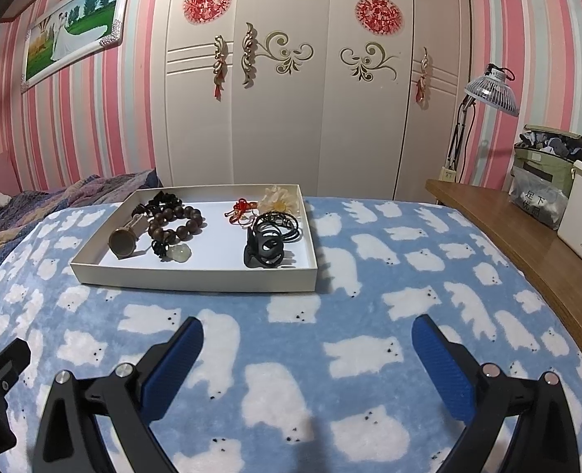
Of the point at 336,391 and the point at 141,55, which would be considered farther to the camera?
the point at 141,55

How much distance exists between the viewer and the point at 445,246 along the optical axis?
0.357 meters

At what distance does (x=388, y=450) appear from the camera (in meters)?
0.129

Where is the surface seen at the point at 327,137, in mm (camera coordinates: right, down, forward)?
(163, -449, 1080)

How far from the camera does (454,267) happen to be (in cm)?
31.2

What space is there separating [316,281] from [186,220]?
0.813 feet

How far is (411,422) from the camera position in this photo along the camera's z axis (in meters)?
0.147

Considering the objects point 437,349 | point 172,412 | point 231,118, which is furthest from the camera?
point 231,118

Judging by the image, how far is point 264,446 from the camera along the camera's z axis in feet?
0.449

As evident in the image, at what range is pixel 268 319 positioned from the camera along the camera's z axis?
246 mm

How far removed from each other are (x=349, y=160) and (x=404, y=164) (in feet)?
0.949

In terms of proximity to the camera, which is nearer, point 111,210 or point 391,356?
point 391,356

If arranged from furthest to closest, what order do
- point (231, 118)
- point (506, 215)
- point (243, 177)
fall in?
point (243, 177) → point (231, 118) → point (506, 215)

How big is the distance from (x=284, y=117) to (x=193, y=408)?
108.3 cm

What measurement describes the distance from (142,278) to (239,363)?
15.2 centimetres

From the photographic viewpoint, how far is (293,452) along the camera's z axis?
13.3 centimetres

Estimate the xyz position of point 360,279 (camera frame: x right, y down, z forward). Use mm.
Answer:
(84, 52, 299)

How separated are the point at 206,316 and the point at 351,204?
0.340 m

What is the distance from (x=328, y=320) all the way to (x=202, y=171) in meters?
1.054

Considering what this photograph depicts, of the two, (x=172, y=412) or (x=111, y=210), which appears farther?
(x=111, y=210)

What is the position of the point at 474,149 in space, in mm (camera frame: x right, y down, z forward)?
(974, -481, 1040)

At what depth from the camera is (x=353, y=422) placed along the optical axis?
0.504ft

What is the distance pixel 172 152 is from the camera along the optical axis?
1052 millimetres
